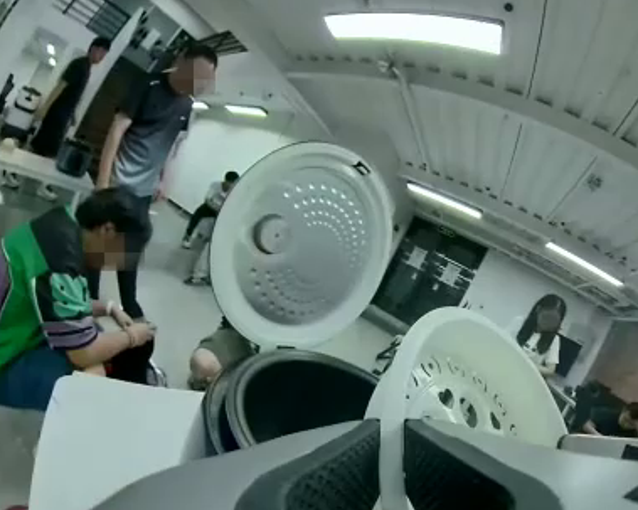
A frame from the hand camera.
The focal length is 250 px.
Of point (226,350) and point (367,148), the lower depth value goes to point (226,350).
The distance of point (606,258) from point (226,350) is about 4.51 metres.
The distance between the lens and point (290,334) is 0.34 metres.
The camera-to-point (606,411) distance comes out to 1.02 metres.
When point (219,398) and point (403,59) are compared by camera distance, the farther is point (403,59).
